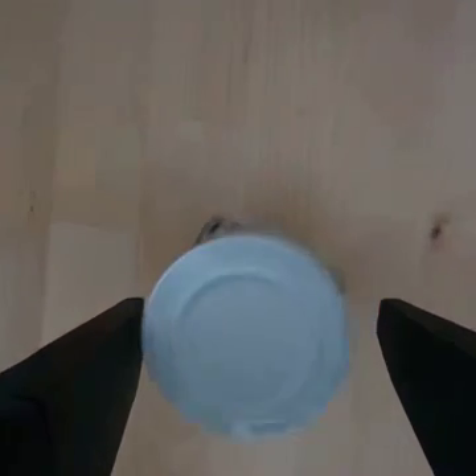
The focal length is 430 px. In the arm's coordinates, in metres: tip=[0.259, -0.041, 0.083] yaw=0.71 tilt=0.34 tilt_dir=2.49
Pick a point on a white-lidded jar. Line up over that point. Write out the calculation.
White-lidded jar: at (246, 335)
Where the gripper would land: (264, 316)
Offset right in the picture ≈ -0.004 m
Offset up in the picture ≈ 0.000 m
Picture right, in the arm's axes = (cos(yaw), sin(yaw)) = (cos(0.71), sin(0.71)) = (0.758, 0.652)
Picture up, in the arm's axes = (-sin(yaw), cos(yaw)) = (-0.652, 0.758)
Move = offset right × picture right + offset up × picture up = -0.004 × (0.758, 0.652) + 0.000 × (-0.652, 0.758) = (-0.003, -0.003) m
New position = tip + move = (0.259, -0.041) + (-0.003, -0.003) = (0.256, -0.044) m
Length of the move = √((-0.003)² + (-0.003)²) = 0.004 m
Lined up already (within 0.02 m)? 0.004 < 0.02, so yes
